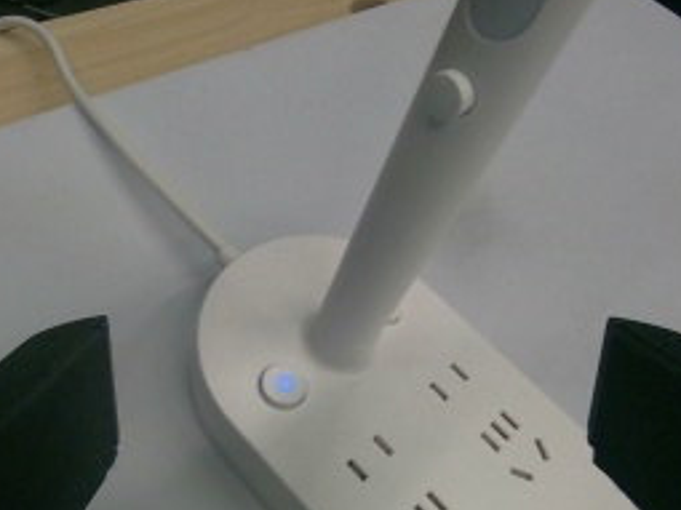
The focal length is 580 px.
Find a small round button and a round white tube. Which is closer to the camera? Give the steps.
Small round button: pixel (281, 380), depth ≈ 19.2 cm
Round white tube: pixel (514, 22), depth ≈ 10.0 cm
Compare the depths: 10.0 < 19.2
Answer: round white tube
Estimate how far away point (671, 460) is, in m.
0.079
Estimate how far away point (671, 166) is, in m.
0.371
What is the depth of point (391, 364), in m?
0.207
